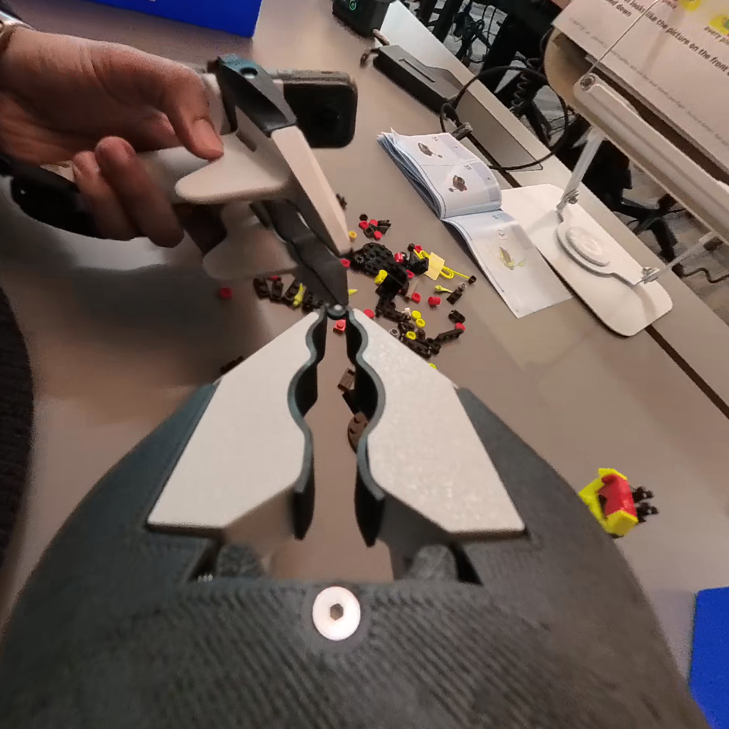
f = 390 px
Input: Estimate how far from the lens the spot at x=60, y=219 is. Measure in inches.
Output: approx. 7.2 inches
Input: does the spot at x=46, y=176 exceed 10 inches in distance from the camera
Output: no
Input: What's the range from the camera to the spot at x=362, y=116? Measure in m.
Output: approx. 0.458 metres
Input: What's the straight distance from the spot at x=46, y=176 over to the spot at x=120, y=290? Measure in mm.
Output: approx. 74 millimetres
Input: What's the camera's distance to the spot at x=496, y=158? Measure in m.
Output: approx. 0.541 metres
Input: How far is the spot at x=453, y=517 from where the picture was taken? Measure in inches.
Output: approx. 2.7 inches
